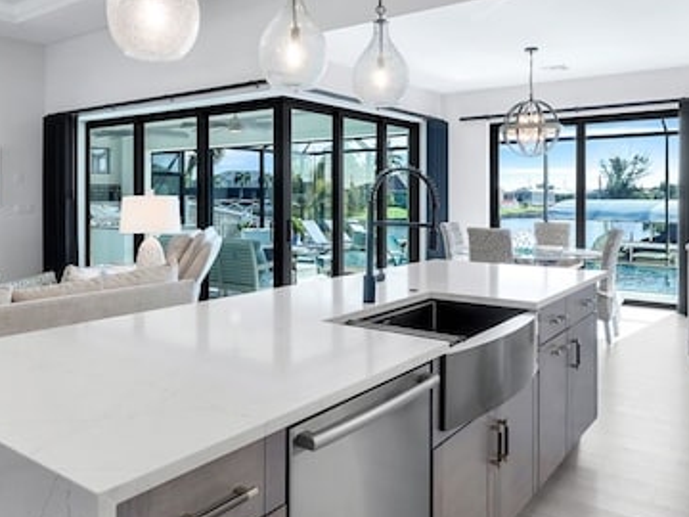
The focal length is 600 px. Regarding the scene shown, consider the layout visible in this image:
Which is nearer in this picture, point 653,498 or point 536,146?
point 653,498

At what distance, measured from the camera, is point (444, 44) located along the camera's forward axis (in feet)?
16.6

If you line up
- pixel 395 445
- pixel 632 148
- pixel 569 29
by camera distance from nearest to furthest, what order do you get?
pixel 395 445
pixel 569 29
pixel 632 148

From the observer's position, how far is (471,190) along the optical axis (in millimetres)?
7833

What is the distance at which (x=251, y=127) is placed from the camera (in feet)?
18.6

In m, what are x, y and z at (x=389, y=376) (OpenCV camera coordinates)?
(0.10, 0.26, 1.38)

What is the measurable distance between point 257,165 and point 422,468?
4.50 meters

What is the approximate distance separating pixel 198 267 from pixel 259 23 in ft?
6.76

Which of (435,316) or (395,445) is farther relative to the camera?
(435,316)

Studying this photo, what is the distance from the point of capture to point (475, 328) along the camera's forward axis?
8.00 feet

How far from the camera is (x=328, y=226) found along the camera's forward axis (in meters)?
6.12

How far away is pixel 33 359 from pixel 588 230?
22.3ft

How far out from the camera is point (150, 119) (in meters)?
6.39

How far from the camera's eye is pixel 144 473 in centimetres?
88

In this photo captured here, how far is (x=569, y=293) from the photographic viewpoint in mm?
2533

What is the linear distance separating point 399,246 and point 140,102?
135 inches

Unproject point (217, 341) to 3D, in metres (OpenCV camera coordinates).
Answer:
(-0.33, 0.21, 1.61)

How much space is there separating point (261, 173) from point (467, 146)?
3.27 m

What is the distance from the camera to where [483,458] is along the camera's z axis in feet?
6.15

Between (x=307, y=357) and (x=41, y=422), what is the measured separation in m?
0.59

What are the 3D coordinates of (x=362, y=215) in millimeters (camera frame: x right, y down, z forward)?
(203, -482, 6567)

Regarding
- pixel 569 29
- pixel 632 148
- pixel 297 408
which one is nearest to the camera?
pixel 297 408
